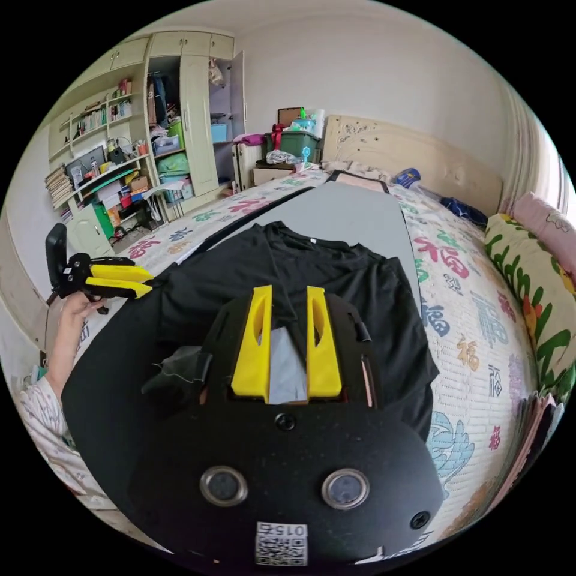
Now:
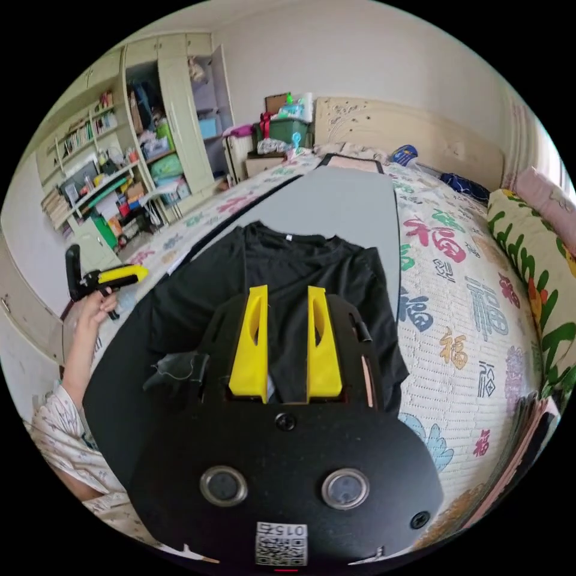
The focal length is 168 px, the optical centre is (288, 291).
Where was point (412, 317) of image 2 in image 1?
[433, 323]
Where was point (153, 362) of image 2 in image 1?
[157, 359]
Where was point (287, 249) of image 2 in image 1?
[313, 251]
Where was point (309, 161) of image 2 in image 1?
[317, 176]
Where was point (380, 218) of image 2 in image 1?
[394, 233]
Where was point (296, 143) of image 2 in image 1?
[305, 157]
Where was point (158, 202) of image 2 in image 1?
[161, 199]
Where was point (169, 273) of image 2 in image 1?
[178, 263]
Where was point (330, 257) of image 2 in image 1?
[357, 263]
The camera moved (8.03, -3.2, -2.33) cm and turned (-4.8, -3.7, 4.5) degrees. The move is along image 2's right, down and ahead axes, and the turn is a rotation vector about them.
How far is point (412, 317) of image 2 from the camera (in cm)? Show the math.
Same point in image 1: (433, 323)
Lens distortion: too large to triangulate
Estimated depth ≈ 28.8 cm
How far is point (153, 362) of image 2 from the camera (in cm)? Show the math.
Same point in image 1: (157, 359)
Lens distortion: too large to triangulate
Estimated depth ≈ 26.4 cm
